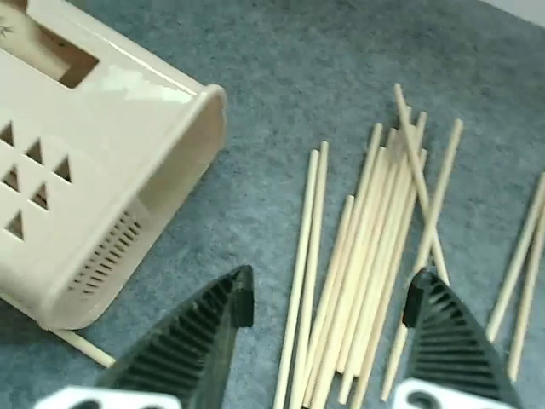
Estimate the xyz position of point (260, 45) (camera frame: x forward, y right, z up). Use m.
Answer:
(0.298, -0.017, 0.123)

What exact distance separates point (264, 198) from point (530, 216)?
0.630ft

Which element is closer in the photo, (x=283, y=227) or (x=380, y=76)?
(x=283, y=227)

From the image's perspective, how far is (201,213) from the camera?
0.25 m

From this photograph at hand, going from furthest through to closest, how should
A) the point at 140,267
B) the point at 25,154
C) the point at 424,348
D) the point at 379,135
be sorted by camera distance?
1. the point at 379,135
2. the point at 140,267
3. the point at 25,154
4. the point at 424,348

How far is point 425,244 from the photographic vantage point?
259mm

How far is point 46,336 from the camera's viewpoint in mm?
216

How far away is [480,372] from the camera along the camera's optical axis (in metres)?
0.08

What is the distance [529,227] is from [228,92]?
0.775ft

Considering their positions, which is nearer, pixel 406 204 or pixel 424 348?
pixel 424 348

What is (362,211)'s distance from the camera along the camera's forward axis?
261 millimetres

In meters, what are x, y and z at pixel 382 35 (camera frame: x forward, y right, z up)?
(0.318, 0.082, 0.140)

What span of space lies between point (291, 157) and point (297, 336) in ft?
0.39

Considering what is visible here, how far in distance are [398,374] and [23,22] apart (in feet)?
0.96

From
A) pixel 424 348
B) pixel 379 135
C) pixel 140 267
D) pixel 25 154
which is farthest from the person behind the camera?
pixel 379 135

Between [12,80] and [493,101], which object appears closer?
[12,80]

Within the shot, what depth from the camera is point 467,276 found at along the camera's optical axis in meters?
0.26

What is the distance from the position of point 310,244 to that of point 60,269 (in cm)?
14.0

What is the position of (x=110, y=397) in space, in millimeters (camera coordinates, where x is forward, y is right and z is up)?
(76, -34, -38)

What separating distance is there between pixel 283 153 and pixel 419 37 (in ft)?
0.53

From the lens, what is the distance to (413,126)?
28.5 centimetres

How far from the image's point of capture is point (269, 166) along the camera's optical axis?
0.873 ft

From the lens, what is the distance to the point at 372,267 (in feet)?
0.82
